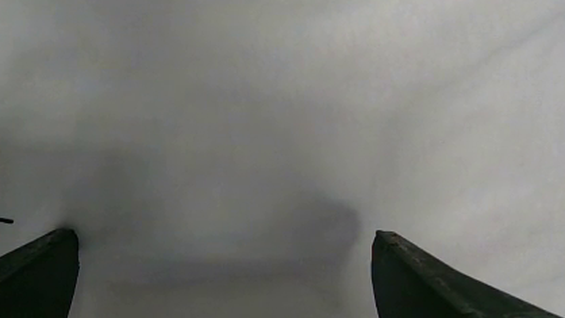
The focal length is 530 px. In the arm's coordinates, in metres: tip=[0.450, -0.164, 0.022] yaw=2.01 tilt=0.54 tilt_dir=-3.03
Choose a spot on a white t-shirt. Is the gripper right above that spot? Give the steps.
White t-shirt: pixel (239, 62)
Spot straight below the gripper: (217, 233)
Offset right in the image ~ 0.006 m
Offset up in the image ~ 0.049 m
Image right, in the arm's axes = (cos(yaw), sin(yaw)) = (cos(2.01), sin(2.01)) = (-0.425, 0.905)
Image up, in the arm's axes = (-sin(yaw), cos(yaw)) = (-0.905, -0.425)
Move = offset right * image right + offset up * image up = 0.006 * (-0.425, 0.905) + 0.049 * (-0.905, -0.425) = (-0.047, -0.015) m
Target = tip + move = (0.450, -0.164) + (-0.047, -0.015) = (0.403, -0.179) m
Distance to move = sqrt((-0.047)**2 + (-0.015)**2) = 0.049 m
Lined up (within 0.02 m)? 0.049 >= 0.02, so no
